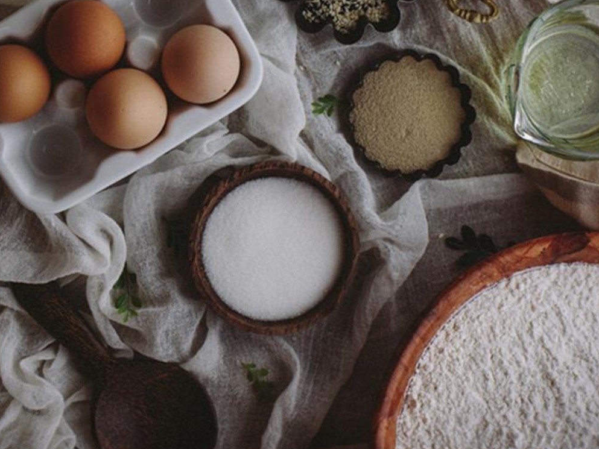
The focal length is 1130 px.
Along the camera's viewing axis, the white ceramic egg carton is 62 cm out.
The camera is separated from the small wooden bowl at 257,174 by 63 cm.
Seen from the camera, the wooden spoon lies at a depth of 64 cm.
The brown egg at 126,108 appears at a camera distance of 58 cm.
